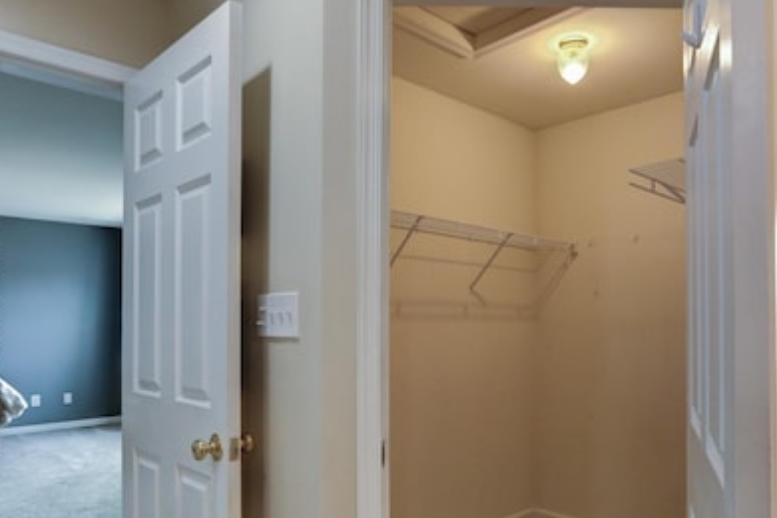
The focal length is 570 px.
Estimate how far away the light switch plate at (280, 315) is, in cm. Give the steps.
Opposite edges: (277, 292), (277, 339)
Physical size ≈ 12.7 cm
Apparent size = 339 - 292 = 47 px
Depth = focal length · physical size / apparent size = 570 · 12.7 / 47 = 154.0 cm
